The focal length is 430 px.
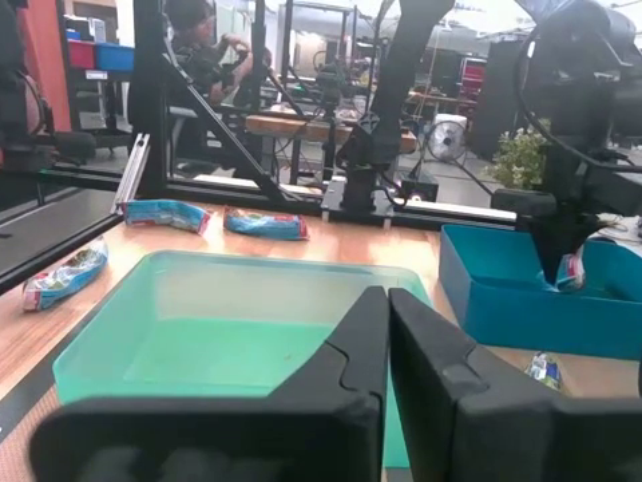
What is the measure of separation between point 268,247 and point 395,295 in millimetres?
536

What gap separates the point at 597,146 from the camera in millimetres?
416

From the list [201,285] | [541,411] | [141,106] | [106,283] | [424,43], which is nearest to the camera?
[541,411]

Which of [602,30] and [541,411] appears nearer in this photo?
[541,411]

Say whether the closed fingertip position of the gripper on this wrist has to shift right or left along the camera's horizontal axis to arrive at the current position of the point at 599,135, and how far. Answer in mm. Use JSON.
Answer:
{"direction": "right", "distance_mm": 261}

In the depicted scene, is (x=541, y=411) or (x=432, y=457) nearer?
(x=541, y=411)

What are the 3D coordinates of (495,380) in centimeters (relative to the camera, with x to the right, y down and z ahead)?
(2.6, 2.0, 6.2)

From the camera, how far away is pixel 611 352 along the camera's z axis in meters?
0.427

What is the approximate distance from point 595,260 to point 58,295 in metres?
0.655

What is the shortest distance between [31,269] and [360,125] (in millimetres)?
493

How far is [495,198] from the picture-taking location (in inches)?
17.07

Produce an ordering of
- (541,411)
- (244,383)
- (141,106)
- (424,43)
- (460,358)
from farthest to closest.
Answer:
(141,106) → (424,43) → (244,383) → (460,358) → (541,411)

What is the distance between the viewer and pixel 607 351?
1.401 feet

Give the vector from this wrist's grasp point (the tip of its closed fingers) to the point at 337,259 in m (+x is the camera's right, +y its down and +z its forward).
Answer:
(0.007, 0.007, 0.503)

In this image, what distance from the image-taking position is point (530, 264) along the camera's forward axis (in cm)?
58.5

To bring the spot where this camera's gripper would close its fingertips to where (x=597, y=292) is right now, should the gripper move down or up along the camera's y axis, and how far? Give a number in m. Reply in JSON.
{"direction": "down", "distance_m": 0.053}

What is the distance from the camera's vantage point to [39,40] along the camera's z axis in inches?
107.94

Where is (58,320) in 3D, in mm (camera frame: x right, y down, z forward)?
(-242, 74, 415)

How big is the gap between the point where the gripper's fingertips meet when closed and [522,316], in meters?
0.366

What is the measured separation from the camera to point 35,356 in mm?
364

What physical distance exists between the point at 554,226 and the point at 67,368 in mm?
444

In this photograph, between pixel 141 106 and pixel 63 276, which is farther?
pixel 141 106

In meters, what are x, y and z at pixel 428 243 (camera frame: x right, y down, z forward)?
(0.180, 0.003, 0.711)

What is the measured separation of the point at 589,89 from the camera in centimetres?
40.7

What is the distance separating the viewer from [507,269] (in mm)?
590

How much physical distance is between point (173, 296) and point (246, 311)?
0.072 m
